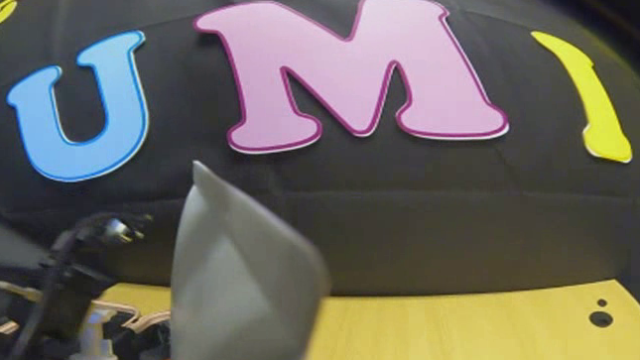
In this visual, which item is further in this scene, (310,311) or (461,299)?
(461,299)

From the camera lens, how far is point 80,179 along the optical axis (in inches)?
16.89

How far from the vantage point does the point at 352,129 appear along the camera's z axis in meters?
0.382

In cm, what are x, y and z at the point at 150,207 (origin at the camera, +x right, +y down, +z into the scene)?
(-27.8, 4.3, 44.1)

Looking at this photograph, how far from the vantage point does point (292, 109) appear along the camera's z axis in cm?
38.4

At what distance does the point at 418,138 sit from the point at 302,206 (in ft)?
0.666

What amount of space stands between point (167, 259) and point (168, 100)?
12.86 inches

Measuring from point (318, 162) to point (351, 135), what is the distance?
2.48 inches

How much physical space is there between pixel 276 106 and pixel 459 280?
40.8 cm

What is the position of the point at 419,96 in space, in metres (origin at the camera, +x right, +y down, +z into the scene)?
(0.144, -0.136, 0.364)

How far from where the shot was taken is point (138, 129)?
40.7cm

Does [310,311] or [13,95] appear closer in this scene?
[310,311]

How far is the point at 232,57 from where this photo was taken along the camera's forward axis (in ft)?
1.219

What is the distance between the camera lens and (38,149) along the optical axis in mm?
383

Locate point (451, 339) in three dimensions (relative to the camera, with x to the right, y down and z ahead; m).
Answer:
(0.214, 0.223, 0.336)

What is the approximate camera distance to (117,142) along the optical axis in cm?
41.3

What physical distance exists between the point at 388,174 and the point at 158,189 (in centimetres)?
34.9

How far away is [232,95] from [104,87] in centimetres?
23.2

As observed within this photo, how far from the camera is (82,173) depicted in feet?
1.395

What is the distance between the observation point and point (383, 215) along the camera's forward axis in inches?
16.38
